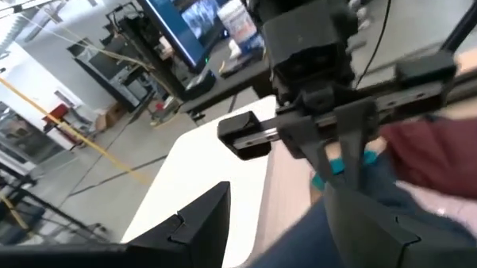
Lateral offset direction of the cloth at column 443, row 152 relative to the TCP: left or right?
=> Right
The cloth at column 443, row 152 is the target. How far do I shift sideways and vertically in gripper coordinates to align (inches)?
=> Right: 12.3in / down: 4.1in
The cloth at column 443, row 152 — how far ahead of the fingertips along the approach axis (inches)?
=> About 11.9in
